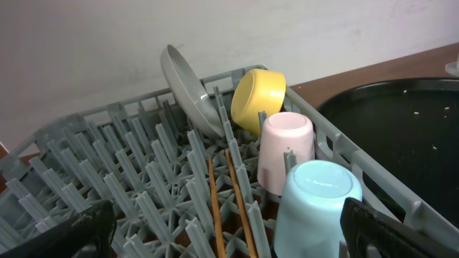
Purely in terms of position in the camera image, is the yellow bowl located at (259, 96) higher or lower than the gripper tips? Higher
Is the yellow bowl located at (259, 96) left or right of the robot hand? Right
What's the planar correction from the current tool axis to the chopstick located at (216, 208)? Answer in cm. Left by 1.7 cm and down by 14.5 cm
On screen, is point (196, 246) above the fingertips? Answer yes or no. No
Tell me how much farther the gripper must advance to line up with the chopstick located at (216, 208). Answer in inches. Roughly 5.8 in
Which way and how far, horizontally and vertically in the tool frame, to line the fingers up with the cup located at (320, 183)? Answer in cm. Right by 7.2 cm and down by 4.5 cm
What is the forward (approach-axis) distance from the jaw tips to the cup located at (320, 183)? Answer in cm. Roughly 7.3 cm
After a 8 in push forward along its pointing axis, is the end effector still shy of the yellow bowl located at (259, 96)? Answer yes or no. Yes
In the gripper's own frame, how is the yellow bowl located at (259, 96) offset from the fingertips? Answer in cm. Right by 4.4 cm, down by 3.9 cm and forward by 26.9 cm
